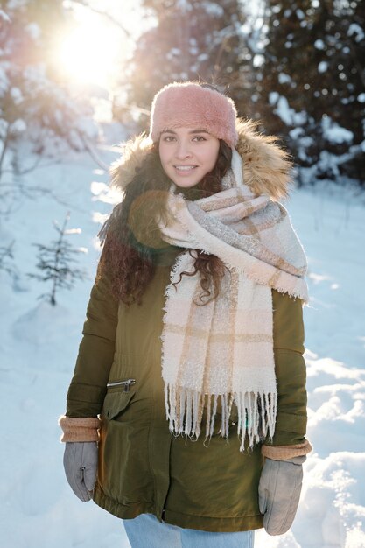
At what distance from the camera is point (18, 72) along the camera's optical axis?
6699 mm

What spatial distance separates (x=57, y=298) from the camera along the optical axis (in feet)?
16.8

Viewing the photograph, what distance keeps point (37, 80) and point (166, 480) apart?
6.75m

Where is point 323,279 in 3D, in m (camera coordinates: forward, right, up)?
(6.84, 1.89, -0.08)

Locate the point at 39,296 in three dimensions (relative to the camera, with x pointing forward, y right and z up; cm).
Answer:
(475, -133, -21)

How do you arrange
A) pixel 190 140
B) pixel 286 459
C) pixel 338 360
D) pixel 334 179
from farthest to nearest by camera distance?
pixel 334 179 > pixel 338 360 > pixel 190 140 > pixel 286 459

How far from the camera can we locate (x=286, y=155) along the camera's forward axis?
1.84 meters

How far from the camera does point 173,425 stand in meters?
1.55

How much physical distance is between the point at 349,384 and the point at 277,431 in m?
2.61

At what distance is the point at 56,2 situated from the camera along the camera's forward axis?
19.1 ft

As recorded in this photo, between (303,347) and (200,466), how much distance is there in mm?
479

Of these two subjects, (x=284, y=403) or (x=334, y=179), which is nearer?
(x=284, y=403)

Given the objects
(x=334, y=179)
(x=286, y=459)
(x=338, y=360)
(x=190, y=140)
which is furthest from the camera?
(x=334, y=179)

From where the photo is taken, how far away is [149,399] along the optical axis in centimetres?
159

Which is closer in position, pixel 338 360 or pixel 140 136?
pixel 140 136

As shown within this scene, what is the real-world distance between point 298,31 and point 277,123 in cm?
280

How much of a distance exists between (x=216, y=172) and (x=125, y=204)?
349mm

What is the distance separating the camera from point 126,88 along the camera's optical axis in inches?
666

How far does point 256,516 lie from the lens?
1536mm

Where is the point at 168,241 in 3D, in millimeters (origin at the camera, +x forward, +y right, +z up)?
(1713, -47, 110)

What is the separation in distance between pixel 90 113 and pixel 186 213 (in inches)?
397

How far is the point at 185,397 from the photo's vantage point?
155 cm

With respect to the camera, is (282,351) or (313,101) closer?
(282,351)
